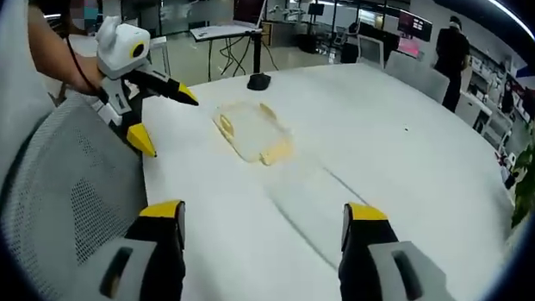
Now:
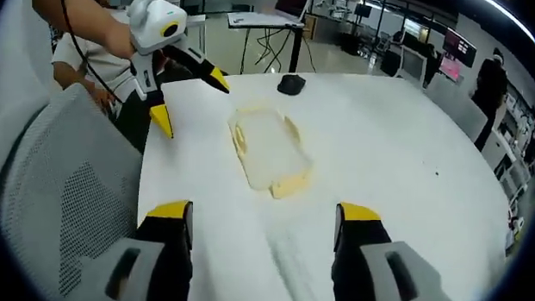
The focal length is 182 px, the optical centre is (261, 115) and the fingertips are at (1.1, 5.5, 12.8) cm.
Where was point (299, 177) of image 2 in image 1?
[283, 147]
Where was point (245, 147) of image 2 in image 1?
[232, 130]
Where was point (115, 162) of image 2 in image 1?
[118, 162]
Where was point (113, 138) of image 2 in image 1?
[113, 141]
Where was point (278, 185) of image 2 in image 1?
[267, 155]
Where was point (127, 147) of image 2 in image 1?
[127, 149]
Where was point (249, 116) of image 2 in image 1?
[229, 109]
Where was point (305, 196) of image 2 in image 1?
[292, 160]
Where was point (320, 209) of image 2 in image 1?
[307, 168]
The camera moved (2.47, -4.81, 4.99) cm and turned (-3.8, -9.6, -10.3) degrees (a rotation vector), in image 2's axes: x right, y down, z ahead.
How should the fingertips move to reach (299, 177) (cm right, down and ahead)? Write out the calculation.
Same point in image 1: (283, 147)
Lens distortion: too large to triangulate
Estimated depth ≈ 26.5 cm
Right of the camera ≈ 5.8 cm
Down from the camera ≈ 9.6 cm
Offset = (right, down, depth) - fingertips = (5.8, 9.6, 26.5) - (1.1, 5.5, 12.8) = (4.7, 4.1, 13.7) cm
Between the fingers? no
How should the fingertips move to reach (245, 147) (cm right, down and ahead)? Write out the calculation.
Same point in image 1: (232, 130)
Lens distortion: small
With the camera's turn undone = (232, 130) rotated by (3.8, 9.6, 10.3) degrees = (262, 115)
Parallax in y = 115 - 147 = -32 px
Pixels from centre = 115 - 115 = 0 px
Depth = (focal length × move down - pixels from centre × move ahead) / parallax = (182 × (-4.81) - 0 × 4.99) / (-32) = (-875.42 - 0) / (-32) = -875.42 / (-32) = 27.4 cm
Right of the camera = (x - centre x) × depth / focal length = (245 - 261) × 27.4 / 182 = -2.4 cm
Down from the camera = (y - centre y) × depth / focal length = (147 - 115) × 27.4 / 182 = 4.8 cm
Offset = (right, down, depth) - fingertips = (-2.4, 4.8, 27.4) - (1.1, 5.5, 12.8) = (-3.5, -0.7, 14.6) cm
Between the fingers? no
